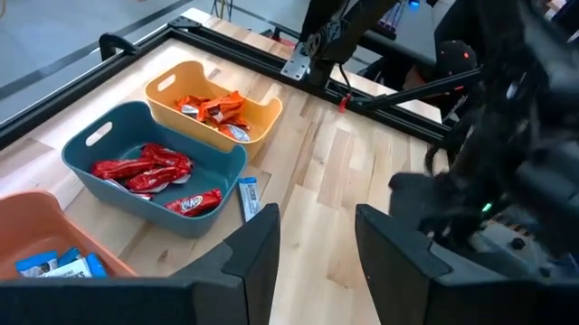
whats the distance to the red candy seen at (121, 168) from the gripper fingers
Use millimeters.

around 384 millimetres

How far does the TCP still need to travel forward to reach the level of the teal bin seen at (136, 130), in millimeters?

around 344 millimetres

Test item: indicate whether the teal bin is located left or right of the gripper.

left

